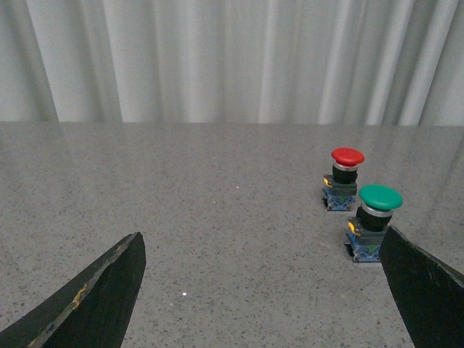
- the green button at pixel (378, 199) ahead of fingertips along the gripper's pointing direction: 14.5 cm
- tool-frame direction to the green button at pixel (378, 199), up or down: down
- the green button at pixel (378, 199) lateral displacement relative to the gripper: right by 12.9 cm
